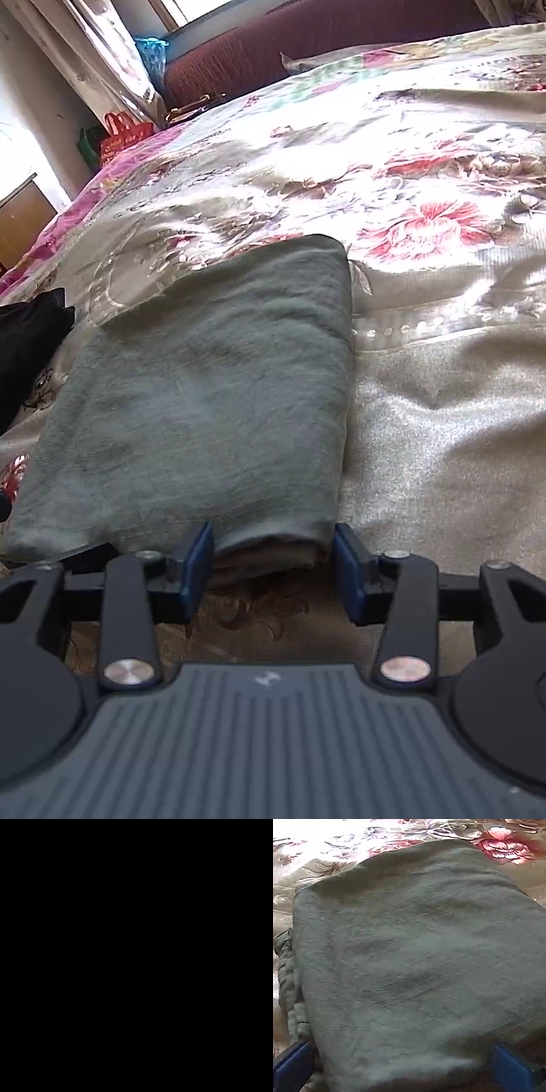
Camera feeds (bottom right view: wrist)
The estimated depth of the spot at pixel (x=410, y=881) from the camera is 27.0cm.
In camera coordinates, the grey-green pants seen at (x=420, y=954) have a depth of 20.8cm.
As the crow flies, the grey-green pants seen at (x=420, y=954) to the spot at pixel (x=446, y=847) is 14.6cm.
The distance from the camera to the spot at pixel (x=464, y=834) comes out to 40.6cm.
